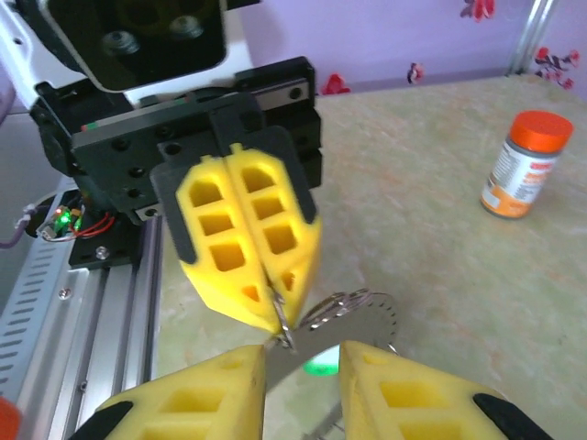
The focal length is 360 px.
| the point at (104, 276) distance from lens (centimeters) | 36.1 |
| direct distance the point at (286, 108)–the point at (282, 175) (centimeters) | 4.9 |
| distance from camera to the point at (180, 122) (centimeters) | 13.5 |
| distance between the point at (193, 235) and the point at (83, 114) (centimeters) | 27.1 |
